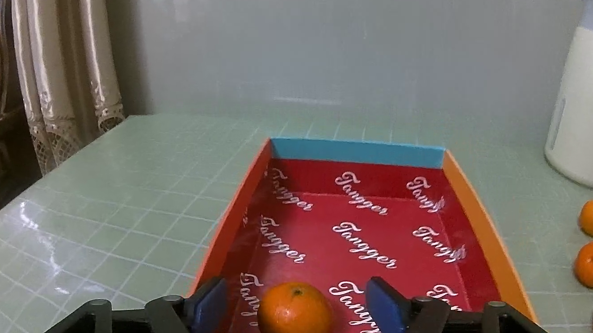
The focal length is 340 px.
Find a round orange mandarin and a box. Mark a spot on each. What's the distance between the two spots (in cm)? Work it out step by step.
Round orange mandarin: pixel (296, 317), depth ≈ 16.4 cm
Box: pixel (494, 232), depth ≈ 18.0 cm
Gap across the image ≈ 12.9 cm
Depth gap = 18.0 - 16.4 = 1.6 cm
Total distance = sqrt(gap across the image^2 + depth gap^2) = sqrt(12.9^2 + 1.6^2) = 13.0 cm
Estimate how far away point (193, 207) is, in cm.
30.3
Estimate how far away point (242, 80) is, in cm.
52.9
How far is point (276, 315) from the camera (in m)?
0.17
